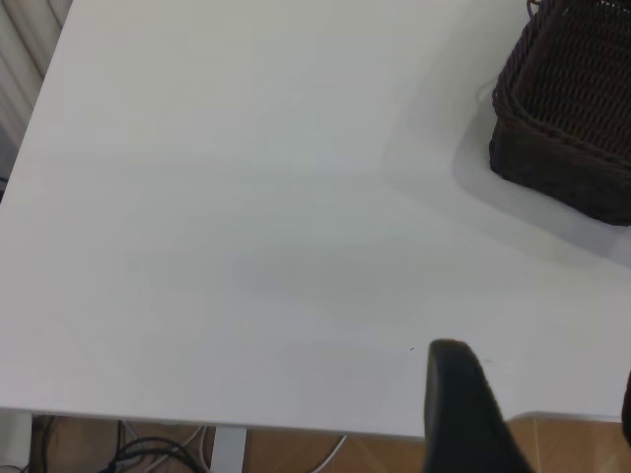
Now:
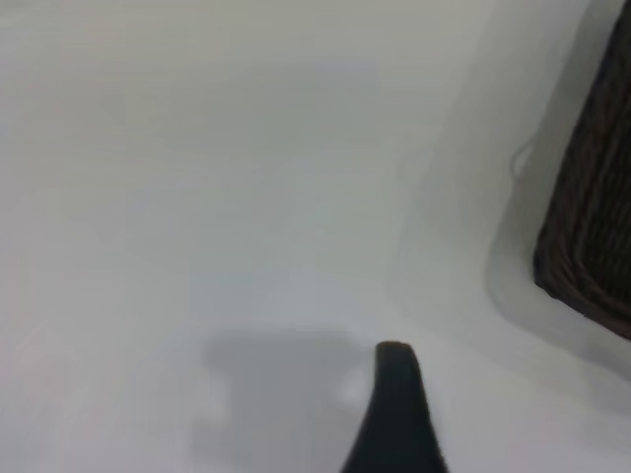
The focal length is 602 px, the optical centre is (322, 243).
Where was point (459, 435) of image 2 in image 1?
[428, 269]
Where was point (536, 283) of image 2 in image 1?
[492, 168]
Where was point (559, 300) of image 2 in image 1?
[509, 180]
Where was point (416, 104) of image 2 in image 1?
[405, 53]
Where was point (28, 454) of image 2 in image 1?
[81, 258]
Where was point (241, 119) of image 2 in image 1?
[273, 53]
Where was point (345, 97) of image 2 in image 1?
[352, 45]
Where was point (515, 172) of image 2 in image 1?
[478, 100]
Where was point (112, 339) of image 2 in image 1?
[160, 185]
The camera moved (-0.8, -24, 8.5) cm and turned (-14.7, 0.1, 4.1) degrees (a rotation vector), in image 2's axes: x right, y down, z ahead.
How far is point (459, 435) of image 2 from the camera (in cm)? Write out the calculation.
In image 1: (428, 269)
Lens distortion: small
With the camera's turn undone = (428, 269) rotated by (14.7, -0.1, -4.1) degrees = (425, 105)
Disparity in y = 105 - 435 = -330 px
Pixels from centre = 105 - 243 = -138 px
Depth = (focal length * move down - pixels from centre * move ahead) / disparity = (602 * (-24) - (-138) * 8.5) / (-330) = (-14448 - (-1173)) / (-330) = -13275 / (-330) = 40.2 cm
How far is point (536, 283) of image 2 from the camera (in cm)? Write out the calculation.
In image 1: (492, 168)
Lens distortion: small
With the camera's turn undone = (492, 168) rotated by (14.7, -0.1, -4.1) degrees = (491, -11)
Disparity in y = -11 - 283 = -294 px
Pixels from centre = -11 - 243 = -254 px
Depth = (focal length * move down - pixels from centre * move ahead) / disparity = (602 * (-24) - (-254) * 8.5) / (-294) = (-14448 - (-2159)) / (-294) = -12289 / (-294) = 41.8 cm
